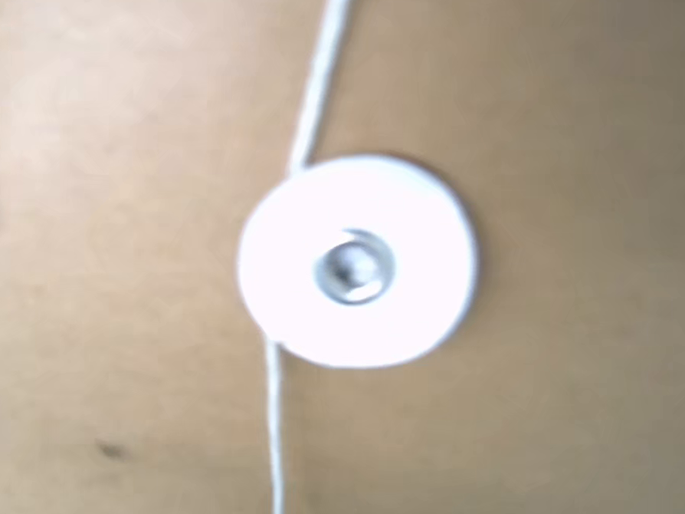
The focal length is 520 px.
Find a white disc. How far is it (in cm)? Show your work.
Pixel: (359, 238)
Endpoints: (237, 267), (476, 256)
Size in the image = sqrt((476 - 237)^2 + (267 - 256)^2) = 239 px
Physical size ≈ 2.5 cm
Depth = focal length * physical size / size in the image = 520 * 2.5 / 239 = 5.4 cm
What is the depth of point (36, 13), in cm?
5.1
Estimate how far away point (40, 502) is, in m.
0.089
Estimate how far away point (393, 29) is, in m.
0.046
